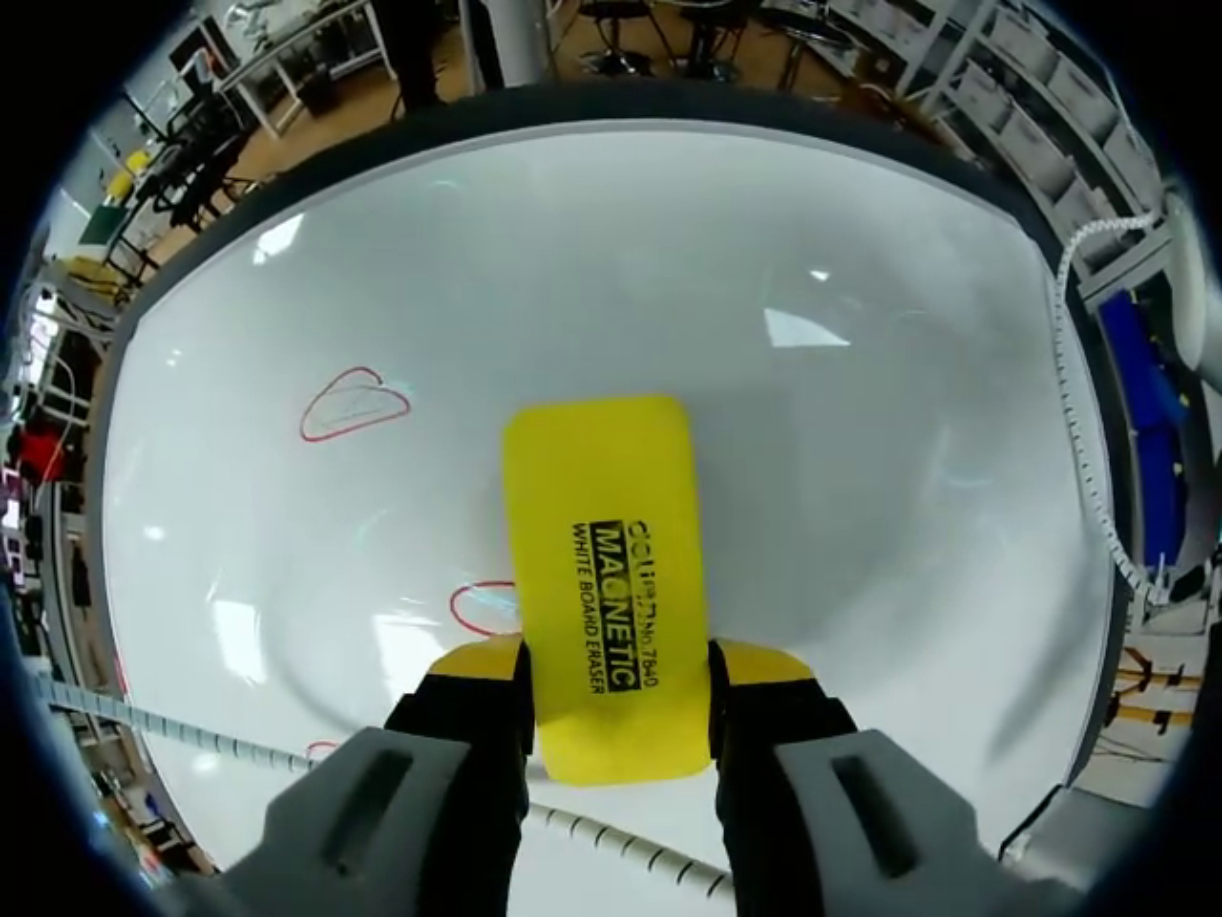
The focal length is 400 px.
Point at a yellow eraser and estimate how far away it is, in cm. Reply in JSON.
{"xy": [600, 472], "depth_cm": 9.8}
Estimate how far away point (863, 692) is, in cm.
11.6
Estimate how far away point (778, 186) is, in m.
0.152
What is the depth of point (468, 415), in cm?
13.2
